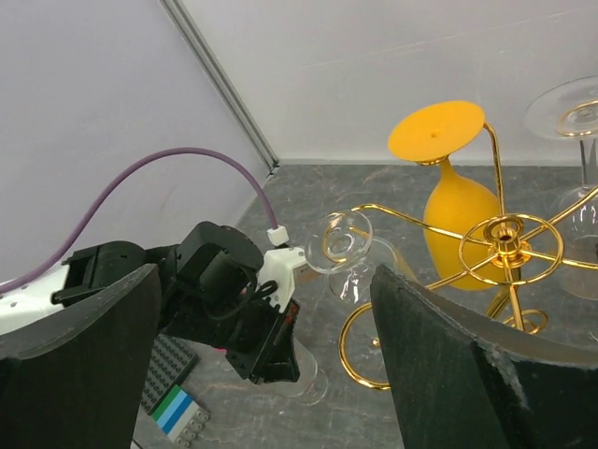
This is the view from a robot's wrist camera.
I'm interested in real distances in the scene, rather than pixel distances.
Prompt: Length of the straight line joining the spot at [509, 183] and the spot at [72, 352]?
Response: 75.0 centimeters

Prompt: Length of the straight line joining the spot at [441, 418] and the spot at [160, 218]?
Response: 89.1 centimeters

Prompt: Length of the straight line joining the spot at [179, 392] and the spot at [244, 231]?
Response: 39.7 centimeters

Prompt: Could you estimate how far the spot at [160, 218] is from the camera?
Response: 90.8 centimeters

Prompt: How far away does the spot at [441, 418] sit from the point where this was shot?
Response: 9.1 centimeters

Prompt: Relative to the camera, is the spot at [244, 231] nearer than the spot at [179, 392]? Reply YES or NO.
Response: NO

